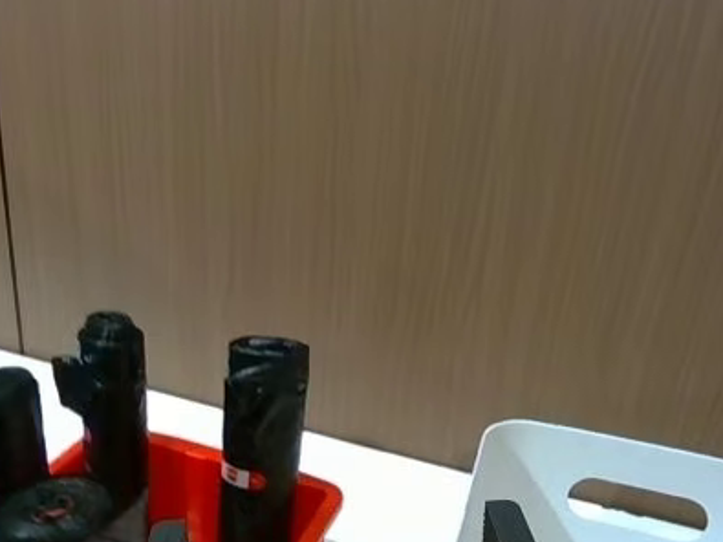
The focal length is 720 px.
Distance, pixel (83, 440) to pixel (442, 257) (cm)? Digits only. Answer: 28.1
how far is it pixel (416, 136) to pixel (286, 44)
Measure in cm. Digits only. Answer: 11.7
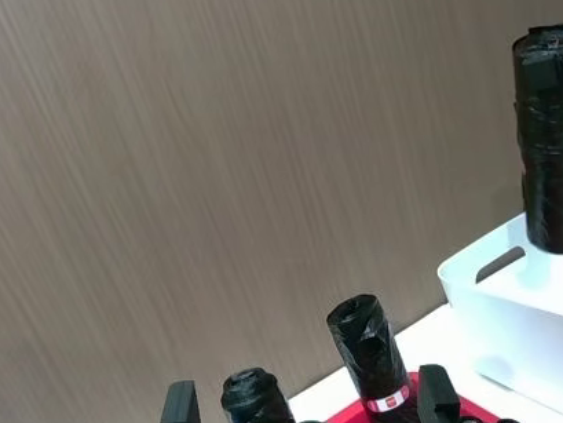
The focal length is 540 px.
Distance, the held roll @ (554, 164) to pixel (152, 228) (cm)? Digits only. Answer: 34.9
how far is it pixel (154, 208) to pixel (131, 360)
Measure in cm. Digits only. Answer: 14.9
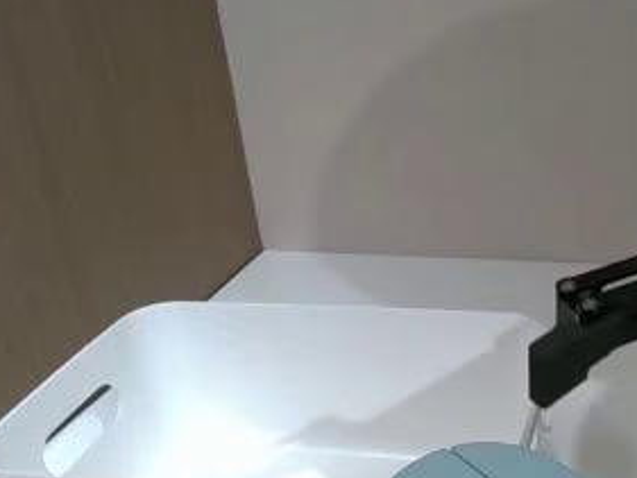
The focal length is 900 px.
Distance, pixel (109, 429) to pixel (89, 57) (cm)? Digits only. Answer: 30.4
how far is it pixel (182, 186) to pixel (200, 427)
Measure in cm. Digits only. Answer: 27.6
